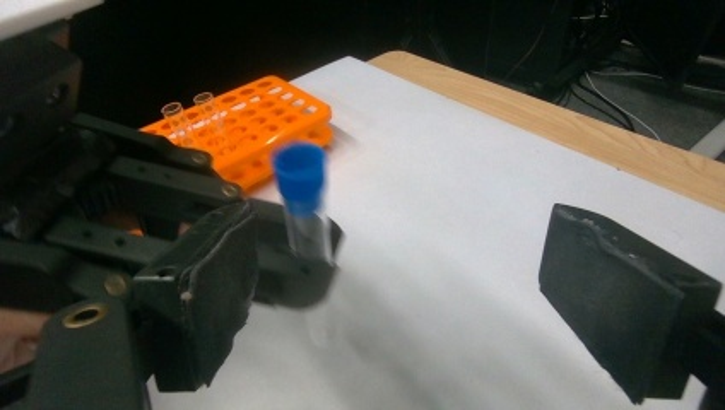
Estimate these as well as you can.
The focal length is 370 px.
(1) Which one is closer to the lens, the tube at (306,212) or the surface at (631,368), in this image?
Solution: surface at (631,368)
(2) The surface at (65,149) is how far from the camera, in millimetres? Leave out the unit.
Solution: 136
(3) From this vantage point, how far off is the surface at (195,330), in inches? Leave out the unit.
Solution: 2.5
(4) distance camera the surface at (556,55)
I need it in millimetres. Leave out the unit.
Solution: 1385
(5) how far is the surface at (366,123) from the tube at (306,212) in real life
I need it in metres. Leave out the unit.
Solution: 0.329
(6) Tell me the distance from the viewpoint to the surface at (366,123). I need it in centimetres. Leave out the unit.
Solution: 42.8
